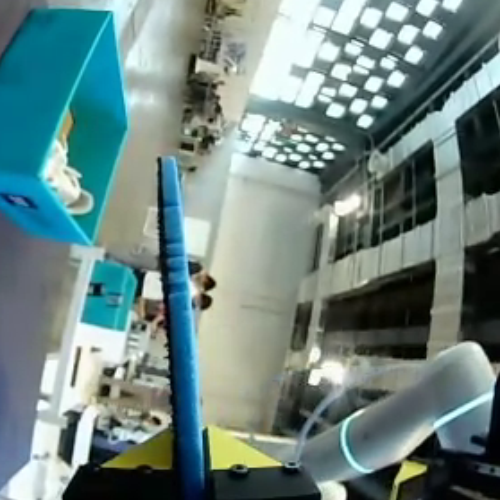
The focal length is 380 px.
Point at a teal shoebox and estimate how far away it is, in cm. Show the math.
Pixel: (110, 301)
Endpoints: (102, 327), (118, 263)
Span in pixels = √((118 − 102)² + (327 − 263)²) = 66 px
True span ≈ 29.2 cm
Distance = focal length × true span ÷ span in pixels = 380 × 29.2 ÷ 66 = 168.1 cm
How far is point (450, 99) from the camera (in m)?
5.509
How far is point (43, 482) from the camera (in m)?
3.297
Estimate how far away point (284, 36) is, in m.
6.523
